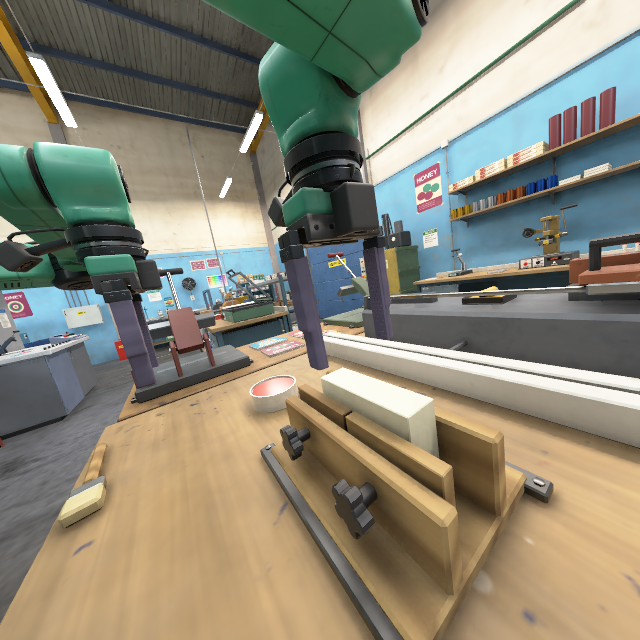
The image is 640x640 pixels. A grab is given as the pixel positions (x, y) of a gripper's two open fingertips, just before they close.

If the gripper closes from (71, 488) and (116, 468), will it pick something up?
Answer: Yes

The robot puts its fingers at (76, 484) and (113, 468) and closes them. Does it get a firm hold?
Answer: Yes

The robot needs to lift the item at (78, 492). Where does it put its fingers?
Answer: [[79, 483], [110, 469]]

